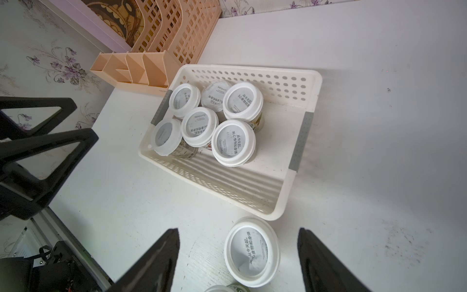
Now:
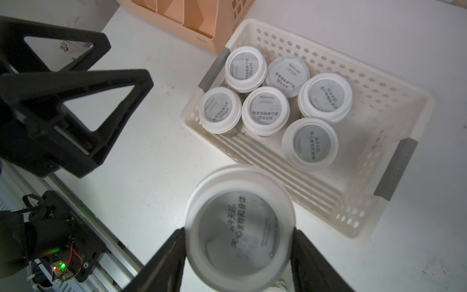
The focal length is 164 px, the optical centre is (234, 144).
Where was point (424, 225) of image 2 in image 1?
[375, 194]
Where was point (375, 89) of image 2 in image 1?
[284, 83]
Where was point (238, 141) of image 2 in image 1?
[196, 159]
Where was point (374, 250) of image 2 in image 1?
[330, 234]
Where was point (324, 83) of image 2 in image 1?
[239, 92]
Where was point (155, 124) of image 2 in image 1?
[136, 165]
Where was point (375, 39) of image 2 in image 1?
[294, 46]
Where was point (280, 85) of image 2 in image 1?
[212, 104]
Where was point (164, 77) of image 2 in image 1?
[142, 126]
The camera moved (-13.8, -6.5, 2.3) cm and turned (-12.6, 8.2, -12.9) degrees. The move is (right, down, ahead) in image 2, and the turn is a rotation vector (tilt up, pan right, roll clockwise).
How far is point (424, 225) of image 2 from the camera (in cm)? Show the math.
In image 1: (375, 194)
Lens distortion: small, but non-square pixels can throw off triangulation
Depth by eye ~ 25.0 cm
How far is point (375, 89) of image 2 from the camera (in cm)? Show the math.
In image 1: (284, 83)
Lens distortion: small
Corrected for the turn = (284, 83) rotated by (12.6, -8.2, 12.9) degrees = (280, 53)
Disparity in x = 280 - 375 = -95 px
Pixels from centre = 280 - 234 = 46 px
Depth = (focal length * move right - pixels from centre * move ahead) / disparity = (164 * (-13.8) - 46 * 2.3) / (-95) = (-2263.2 - 105.8) / (-95) = -2369 / (-95) = 24.9 cm
